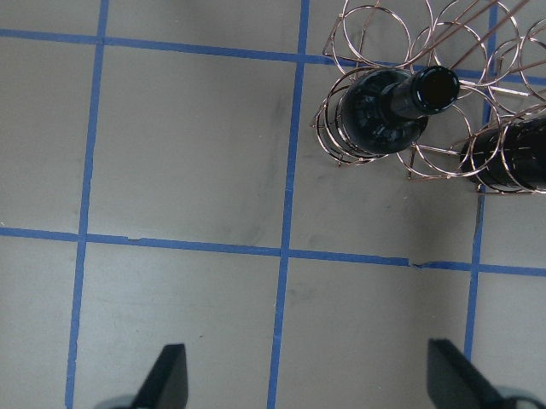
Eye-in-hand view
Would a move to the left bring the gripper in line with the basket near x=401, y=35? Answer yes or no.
No.

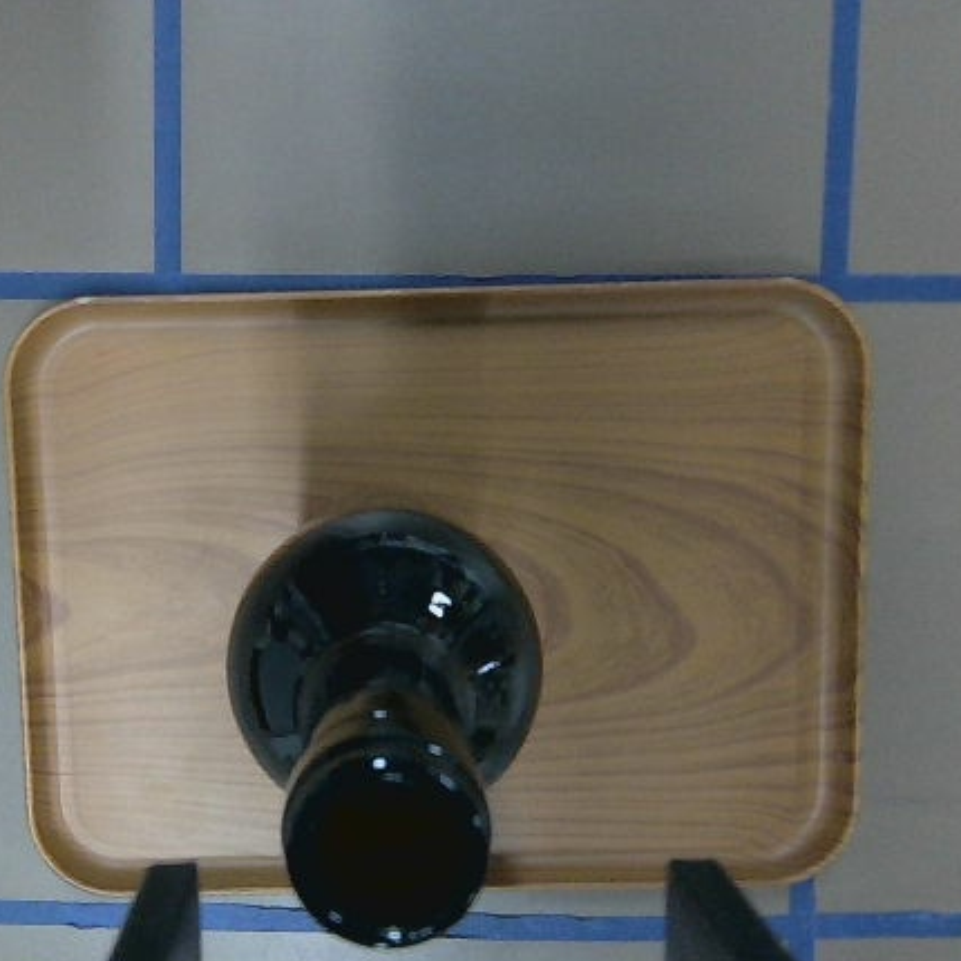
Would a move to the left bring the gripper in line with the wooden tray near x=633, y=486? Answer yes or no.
No.

